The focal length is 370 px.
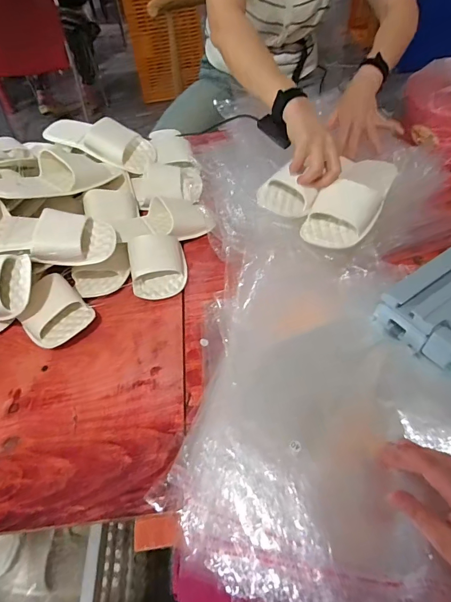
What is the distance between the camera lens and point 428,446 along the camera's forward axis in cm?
44.2

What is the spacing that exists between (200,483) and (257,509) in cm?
6.7

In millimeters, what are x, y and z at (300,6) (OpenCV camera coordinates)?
(195, -761, 953)

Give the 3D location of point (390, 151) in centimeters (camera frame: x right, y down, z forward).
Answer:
(35.9, -32.5, 80.2)

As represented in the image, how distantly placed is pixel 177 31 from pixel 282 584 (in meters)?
1.584

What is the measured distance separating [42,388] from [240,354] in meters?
0.304

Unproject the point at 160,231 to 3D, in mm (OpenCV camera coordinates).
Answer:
(-128, -136, 720)

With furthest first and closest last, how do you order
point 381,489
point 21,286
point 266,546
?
1. point 21,286
2. point 381,489
3. point 266,546

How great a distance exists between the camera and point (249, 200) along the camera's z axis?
73.8 centimetres

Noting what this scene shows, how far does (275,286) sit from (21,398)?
0.409 metres

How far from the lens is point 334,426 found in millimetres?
449

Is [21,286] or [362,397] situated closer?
[362,397]

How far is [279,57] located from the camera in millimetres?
1084

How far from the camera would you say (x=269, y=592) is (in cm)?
35.7

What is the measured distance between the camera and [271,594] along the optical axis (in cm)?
35.7

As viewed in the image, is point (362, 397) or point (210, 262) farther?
point (210, 262)

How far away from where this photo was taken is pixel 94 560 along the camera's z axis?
520mm

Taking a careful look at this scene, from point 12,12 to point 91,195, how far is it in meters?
1.802

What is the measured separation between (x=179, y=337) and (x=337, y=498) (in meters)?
0.314

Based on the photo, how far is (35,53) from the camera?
1.991 metres

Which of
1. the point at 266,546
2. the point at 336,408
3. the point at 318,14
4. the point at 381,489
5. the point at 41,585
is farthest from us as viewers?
the point at 318,14

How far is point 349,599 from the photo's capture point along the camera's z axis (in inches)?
13.86

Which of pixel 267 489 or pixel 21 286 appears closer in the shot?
pixel 267 489
